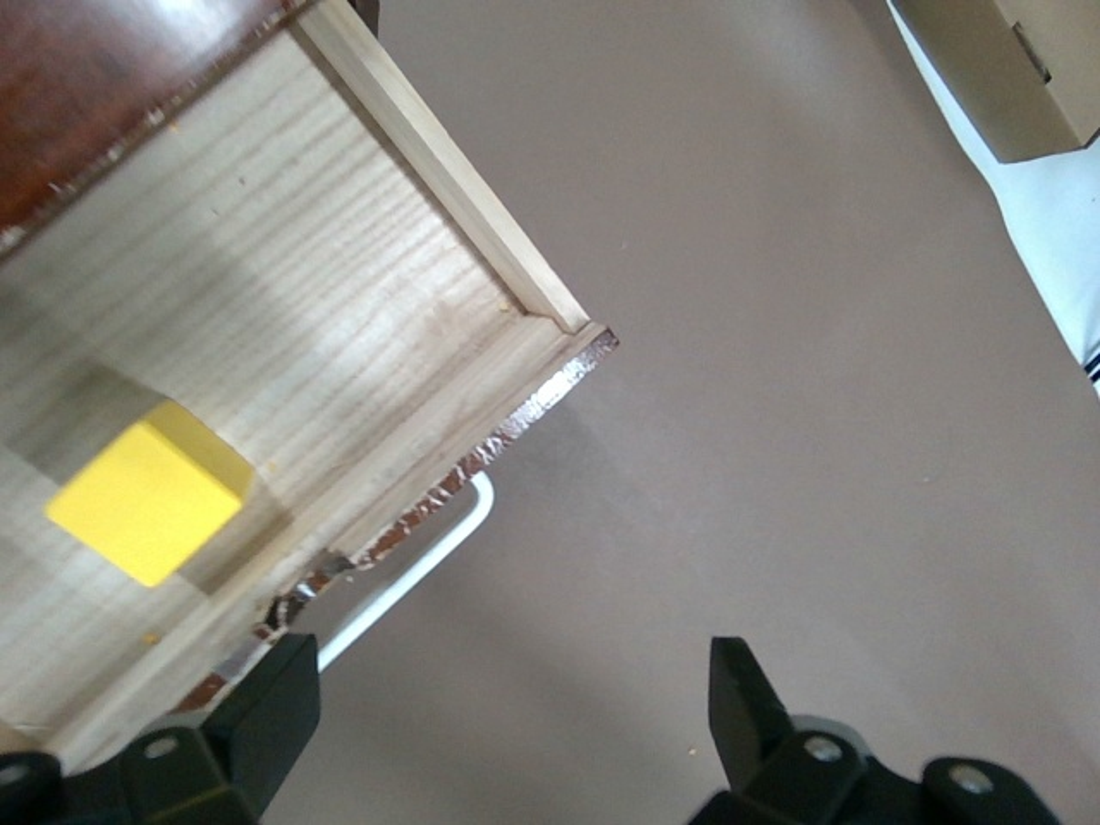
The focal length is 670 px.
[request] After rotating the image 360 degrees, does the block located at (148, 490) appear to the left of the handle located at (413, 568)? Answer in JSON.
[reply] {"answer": "yes"}
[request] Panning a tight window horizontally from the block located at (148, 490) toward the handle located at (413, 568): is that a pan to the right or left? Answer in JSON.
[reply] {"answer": "right"}
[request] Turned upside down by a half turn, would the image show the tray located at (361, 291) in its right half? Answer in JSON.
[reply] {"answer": "yes"}
